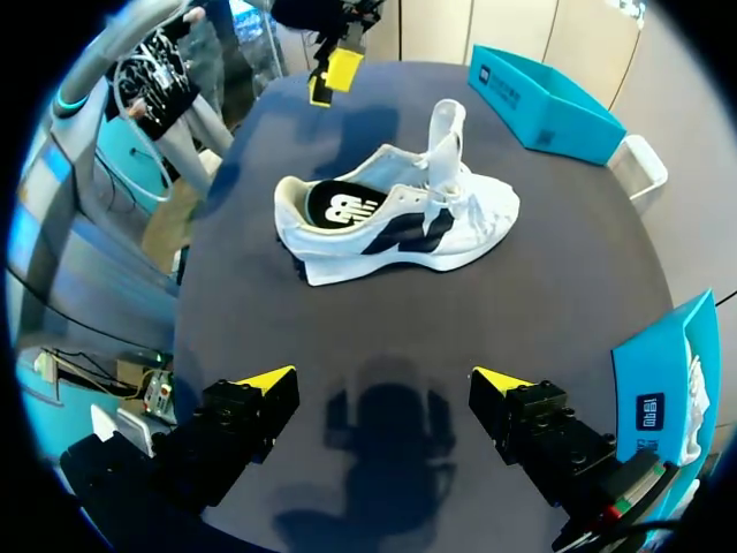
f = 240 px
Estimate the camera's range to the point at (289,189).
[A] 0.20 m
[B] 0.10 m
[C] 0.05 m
[A] 0.20 m
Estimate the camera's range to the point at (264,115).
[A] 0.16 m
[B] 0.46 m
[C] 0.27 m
[B] 0.46 m
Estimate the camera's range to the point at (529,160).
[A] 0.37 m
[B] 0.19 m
[A] 0.37 m
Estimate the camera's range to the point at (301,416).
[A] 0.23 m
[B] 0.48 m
[A] 0.23 m
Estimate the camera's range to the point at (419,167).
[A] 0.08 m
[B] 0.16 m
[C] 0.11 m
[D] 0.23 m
[D] 0.23 m
